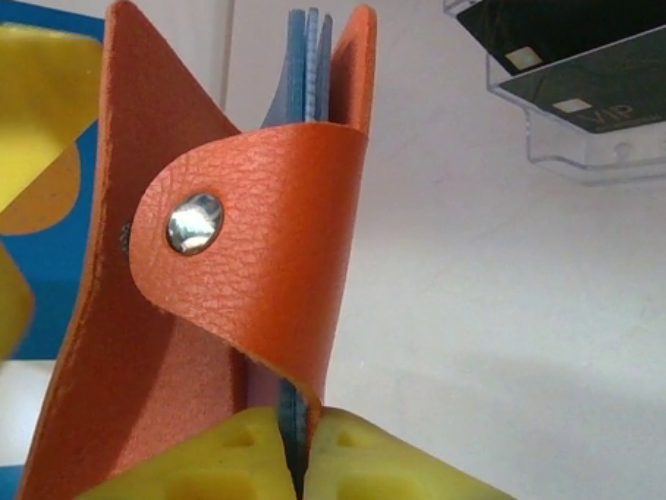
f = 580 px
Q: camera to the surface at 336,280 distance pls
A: Roughly 8.2 centimeters from the viewpoint.
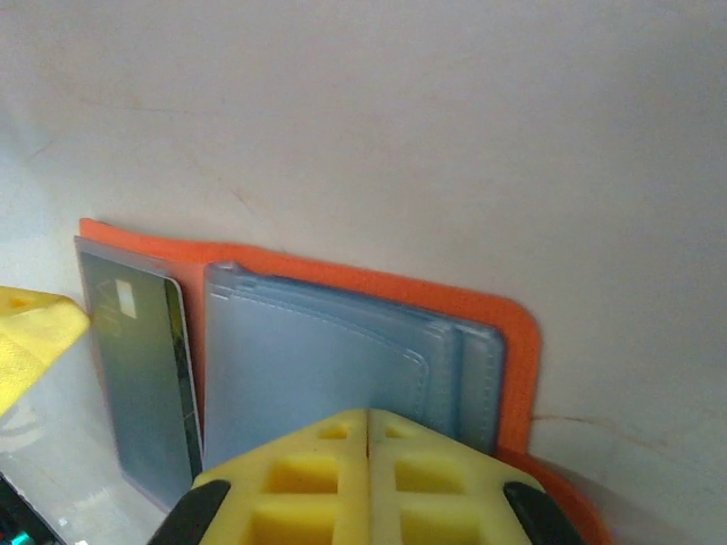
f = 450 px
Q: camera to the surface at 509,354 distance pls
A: Roughly 7.9 centimeters from the viewpoint.
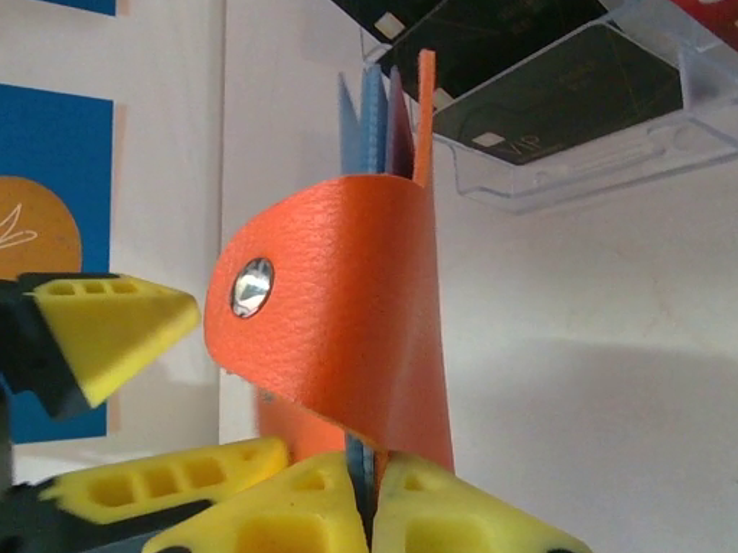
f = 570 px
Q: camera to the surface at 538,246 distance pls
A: Roughly 23.7 centimeters from the viewpoint.
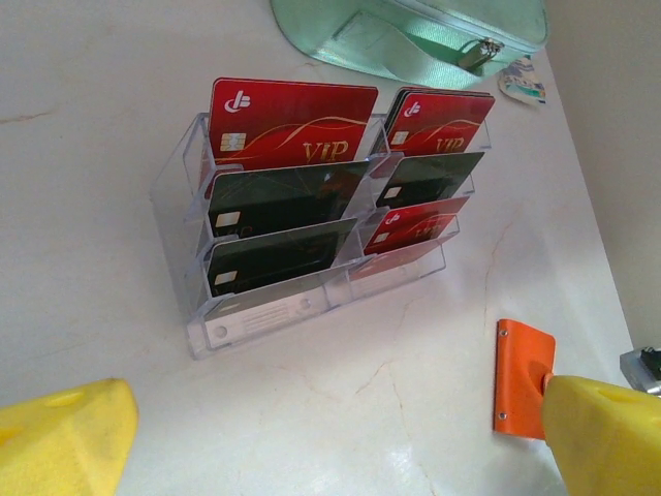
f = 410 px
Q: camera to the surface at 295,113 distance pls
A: Roughly 17.9 centimeters from the viewpoint.
